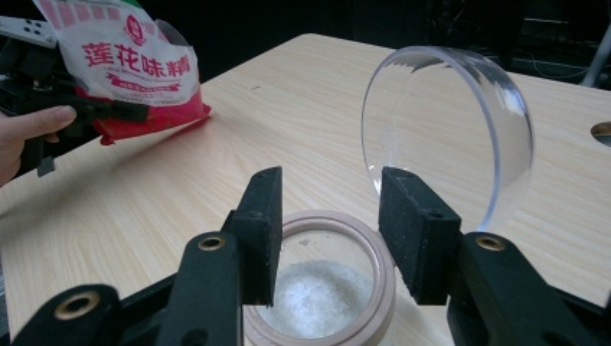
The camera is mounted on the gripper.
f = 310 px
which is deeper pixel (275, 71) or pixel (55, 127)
Pixel (275, 71).

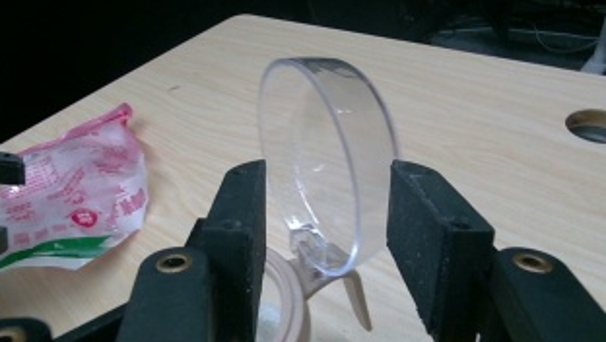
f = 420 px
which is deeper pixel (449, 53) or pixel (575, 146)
Pixel (449, 53).

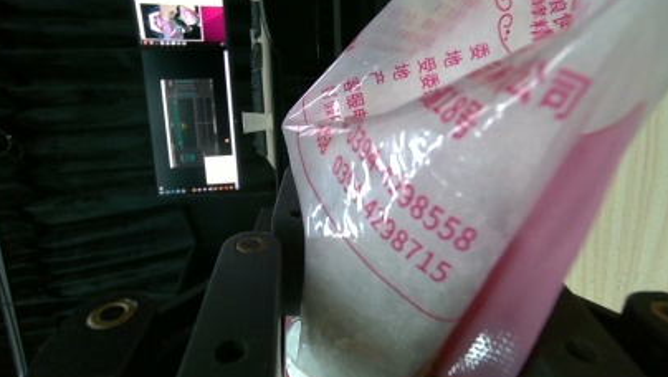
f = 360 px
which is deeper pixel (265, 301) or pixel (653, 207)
Pixel (653, 207).

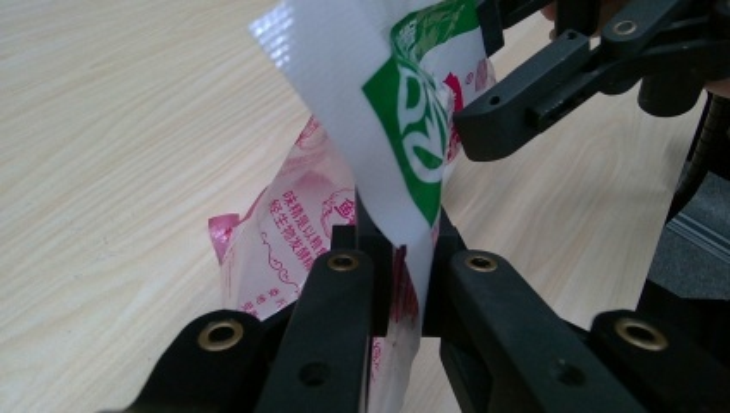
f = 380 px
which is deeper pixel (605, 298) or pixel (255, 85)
Pixel (255, 85).

